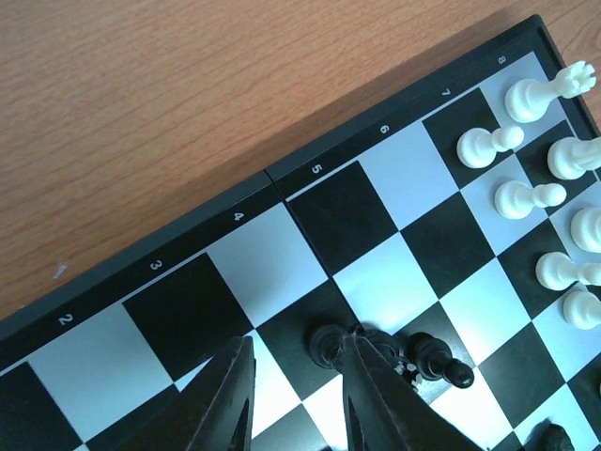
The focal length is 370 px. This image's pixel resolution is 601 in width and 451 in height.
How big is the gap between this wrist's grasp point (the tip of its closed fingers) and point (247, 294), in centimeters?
3.8

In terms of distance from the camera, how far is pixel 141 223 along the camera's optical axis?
136 mm

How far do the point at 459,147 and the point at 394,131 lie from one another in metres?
0.027

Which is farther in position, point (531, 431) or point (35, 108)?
point (531, 431)

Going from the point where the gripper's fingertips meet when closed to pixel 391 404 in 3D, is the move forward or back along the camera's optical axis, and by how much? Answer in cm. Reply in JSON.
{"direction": "back", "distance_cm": 3.6}

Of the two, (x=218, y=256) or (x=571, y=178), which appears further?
(x=571, y=178)

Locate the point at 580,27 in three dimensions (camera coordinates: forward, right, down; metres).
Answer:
(0.184, 0.143, -0.100)

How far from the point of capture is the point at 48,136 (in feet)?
0.426

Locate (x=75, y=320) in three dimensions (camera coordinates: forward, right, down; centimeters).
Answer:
(11.5, -7.0, 3.0)

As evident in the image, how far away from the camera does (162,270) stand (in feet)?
0.399

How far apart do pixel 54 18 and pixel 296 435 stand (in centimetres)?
17.3

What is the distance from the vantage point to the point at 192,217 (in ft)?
0.409

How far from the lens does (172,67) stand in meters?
0.140

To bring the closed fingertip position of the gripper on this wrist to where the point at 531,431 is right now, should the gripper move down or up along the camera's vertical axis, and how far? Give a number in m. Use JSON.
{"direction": "down", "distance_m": 0.050}

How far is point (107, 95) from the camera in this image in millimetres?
135

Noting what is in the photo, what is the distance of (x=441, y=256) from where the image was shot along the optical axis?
144mm

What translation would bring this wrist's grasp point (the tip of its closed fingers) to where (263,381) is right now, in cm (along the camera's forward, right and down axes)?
(3.2, -1.2, 1.9)

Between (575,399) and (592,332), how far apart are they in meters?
0.030

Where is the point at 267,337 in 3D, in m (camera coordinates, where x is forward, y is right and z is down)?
(0.128, -0.010, 0.038)

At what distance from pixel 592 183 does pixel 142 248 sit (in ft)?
0.618

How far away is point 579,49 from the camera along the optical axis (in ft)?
0.601

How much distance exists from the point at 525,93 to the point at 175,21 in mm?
142

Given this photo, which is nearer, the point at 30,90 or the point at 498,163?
the point at 30,90

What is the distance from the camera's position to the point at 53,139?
0.428 ft
